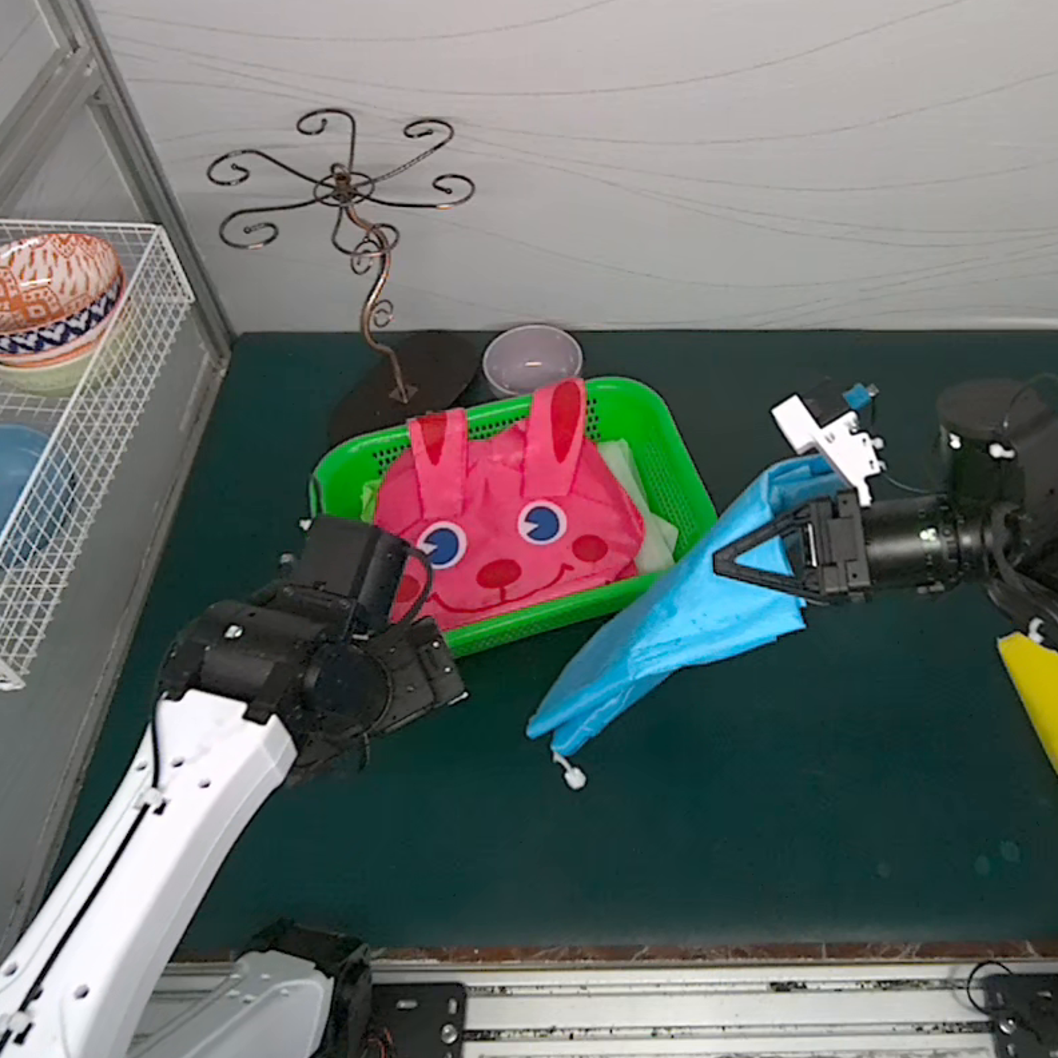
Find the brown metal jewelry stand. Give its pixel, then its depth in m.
(350, 195), 0.923 m
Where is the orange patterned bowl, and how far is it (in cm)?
(28, 301), 74.7 cm
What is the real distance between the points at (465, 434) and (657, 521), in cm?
22.0
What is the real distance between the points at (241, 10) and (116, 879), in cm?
79.3
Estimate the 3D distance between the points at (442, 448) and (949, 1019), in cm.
67.4
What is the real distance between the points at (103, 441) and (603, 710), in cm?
40.1
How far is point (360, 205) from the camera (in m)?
0.920
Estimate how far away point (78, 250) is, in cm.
74.6
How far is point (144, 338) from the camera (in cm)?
75.3
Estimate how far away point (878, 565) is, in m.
0.609
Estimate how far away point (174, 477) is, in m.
1.151
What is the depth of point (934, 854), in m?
0.836
